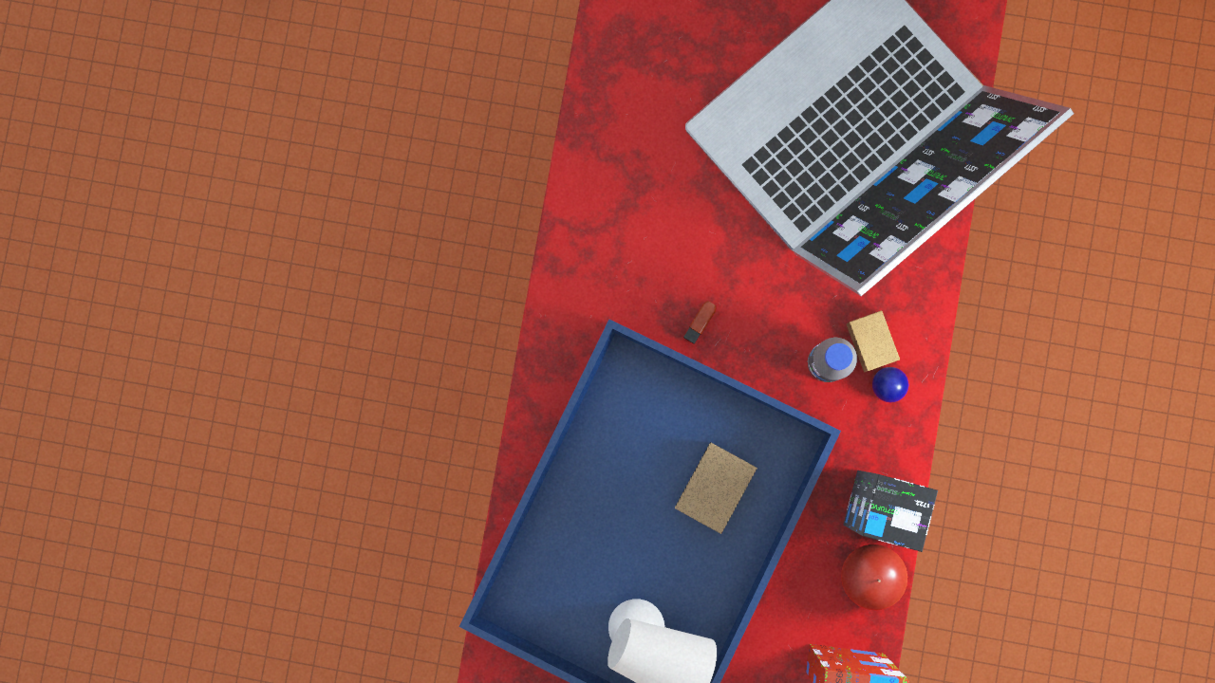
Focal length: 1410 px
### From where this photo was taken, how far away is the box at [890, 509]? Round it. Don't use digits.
One hundred fifty-two centimetres

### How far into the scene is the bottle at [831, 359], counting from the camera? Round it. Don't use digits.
One hundred fifty-nine centimetres

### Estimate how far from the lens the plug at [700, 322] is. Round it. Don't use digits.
One hundred seventy-two centimetres

